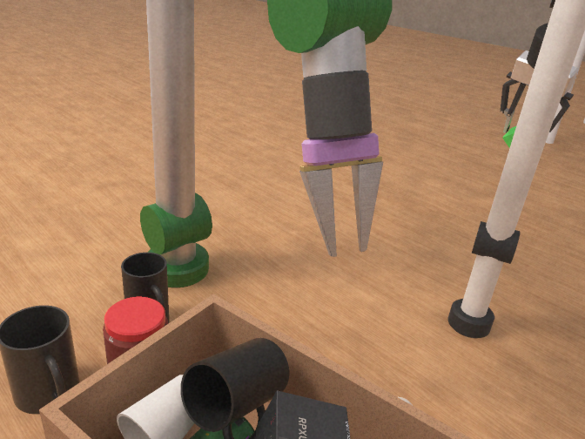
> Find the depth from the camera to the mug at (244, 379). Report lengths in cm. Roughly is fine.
53 cm
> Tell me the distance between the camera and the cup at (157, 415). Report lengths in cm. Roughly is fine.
53 cm
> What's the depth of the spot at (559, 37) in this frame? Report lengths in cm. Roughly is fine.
62 cm
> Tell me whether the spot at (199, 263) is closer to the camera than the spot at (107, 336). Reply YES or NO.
NO
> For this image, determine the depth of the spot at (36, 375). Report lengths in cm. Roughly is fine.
61 cm
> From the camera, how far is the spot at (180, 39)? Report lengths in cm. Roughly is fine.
72 cm
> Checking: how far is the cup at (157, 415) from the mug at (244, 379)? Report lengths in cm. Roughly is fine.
10 cm
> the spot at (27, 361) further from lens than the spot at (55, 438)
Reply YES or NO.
YES
